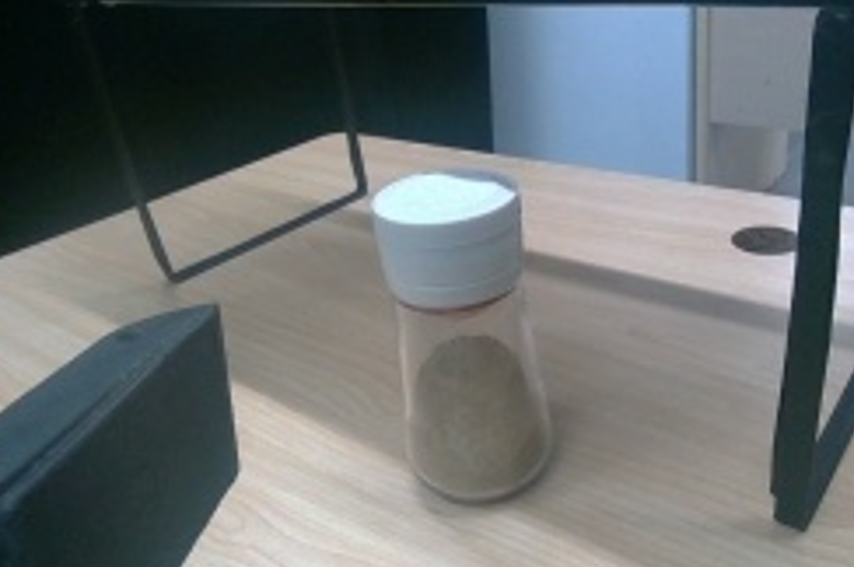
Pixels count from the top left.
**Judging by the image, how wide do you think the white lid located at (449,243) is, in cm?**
6.1 cm

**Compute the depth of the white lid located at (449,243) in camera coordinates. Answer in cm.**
32.0 cm

